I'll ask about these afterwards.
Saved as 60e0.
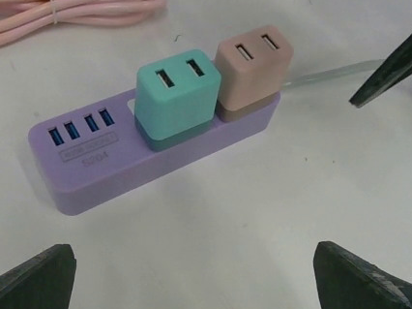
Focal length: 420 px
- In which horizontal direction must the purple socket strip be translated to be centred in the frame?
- right
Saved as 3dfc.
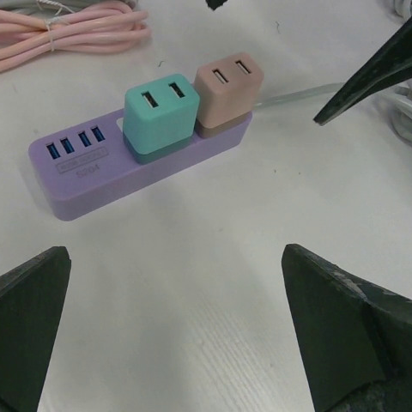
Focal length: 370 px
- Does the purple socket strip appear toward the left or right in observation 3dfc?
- left
